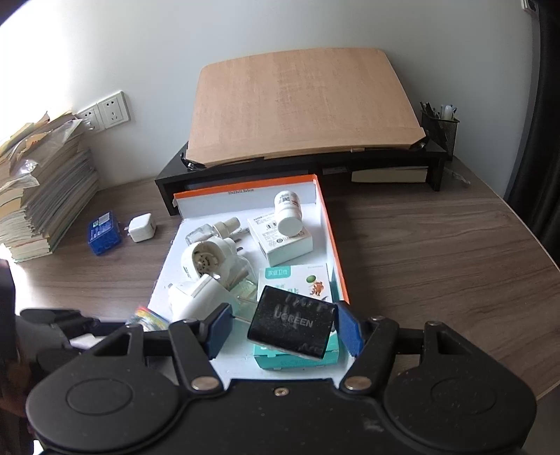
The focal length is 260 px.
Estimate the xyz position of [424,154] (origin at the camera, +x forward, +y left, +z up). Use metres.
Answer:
(0.348, -0.223, 0.143)

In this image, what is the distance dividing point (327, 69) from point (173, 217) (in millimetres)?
391

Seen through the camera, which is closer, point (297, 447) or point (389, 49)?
point (297, 447)

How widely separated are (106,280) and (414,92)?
708 millimetres

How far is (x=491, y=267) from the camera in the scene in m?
0.26

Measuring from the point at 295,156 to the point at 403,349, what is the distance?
325mm

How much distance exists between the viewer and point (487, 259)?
0.27 m

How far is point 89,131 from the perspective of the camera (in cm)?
50.8

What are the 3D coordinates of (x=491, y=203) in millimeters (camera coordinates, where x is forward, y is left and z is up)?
(352, -376, 75)

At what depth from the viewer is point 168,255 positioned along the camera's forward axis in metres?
0.35

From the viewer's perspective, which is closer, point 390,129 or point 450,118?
point 390,129

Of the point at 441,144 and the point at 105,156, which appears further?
the point at 105,156

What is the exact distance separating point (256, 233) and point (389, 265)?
6.50 inches

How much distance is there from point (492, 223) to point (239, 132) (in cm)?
43.3

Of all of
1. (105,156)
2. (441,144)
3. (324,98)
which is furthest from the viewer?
(105,156)

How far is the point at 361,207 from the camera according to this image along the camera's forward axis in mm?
381

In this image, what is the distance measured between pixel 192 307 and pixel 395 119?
1.307ft

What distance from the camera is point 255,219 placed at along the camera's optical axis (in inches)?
13.41

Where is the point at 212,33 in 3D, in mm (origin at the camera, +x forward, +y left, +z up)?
(393, 144, 440)

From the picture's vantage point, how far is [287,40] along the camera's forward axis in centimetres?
40.9

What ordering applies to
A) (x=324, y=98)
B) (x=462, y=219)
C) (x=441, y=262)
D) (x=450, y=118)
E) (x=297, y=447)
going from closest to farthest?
(x=297, y=447)
(x=441, y=262)
(x=462, y=219)
(x=324, y=98)
(x=450, y=118)

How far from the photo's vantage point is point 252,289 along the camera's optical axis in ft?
0.88

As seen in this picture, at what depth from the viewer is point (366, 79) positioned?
1.270 feet
